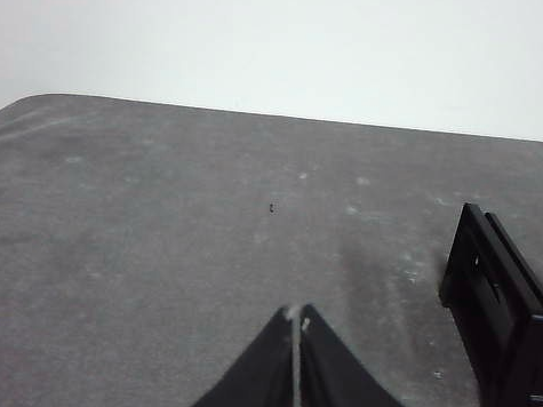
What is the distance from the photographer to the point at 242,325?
1.102 feet

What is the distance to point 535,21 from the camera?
0.632 m

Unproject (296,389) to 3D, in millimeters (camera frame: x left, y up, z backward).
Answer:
(-14, -103, -289)

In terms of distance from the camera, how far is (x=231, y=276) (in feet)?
1.256

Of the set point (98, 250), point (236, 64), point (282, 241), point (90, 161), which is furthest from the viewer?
point (236, 64)

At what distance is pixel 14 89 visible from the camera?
732 millimetres

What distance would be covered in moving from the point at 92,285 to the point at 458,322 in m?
0.251

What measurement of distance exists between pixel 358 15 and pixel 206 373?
19.85 inches

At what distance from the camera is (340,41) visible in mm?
664

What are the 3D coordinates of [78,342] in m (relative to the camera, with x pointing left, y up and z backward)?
(0.114, -0.082, -0.315)

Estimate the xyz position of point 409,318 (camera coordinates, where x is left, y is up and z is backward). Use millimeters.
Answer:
(-95, -79, -353)

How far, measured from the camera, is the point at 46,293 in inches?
13.90

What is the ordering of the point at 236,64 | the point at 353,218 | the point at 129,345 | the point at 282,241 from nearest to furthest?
the point at 129,345, the point at 282,241, the point at 353,218, the point at 236,64

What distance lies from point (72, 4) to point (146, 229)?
1.291 ft

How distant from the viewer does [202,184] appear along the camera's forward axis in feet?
1.692

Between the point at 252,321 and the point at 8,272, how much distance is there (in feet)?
0.572

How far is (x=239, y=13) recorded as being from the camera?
0.659 metres

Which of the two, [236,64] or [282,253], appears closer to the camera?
[282,253]

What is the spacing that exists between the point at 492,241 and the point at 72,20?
1.972ft

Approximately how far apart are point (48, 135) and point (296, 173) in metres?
0.287

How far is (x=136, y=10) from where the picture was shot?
66.9cm

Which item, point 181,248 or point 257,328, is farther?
point 181,248

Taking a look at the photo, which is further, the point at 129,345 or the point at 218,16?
the point at 218,16
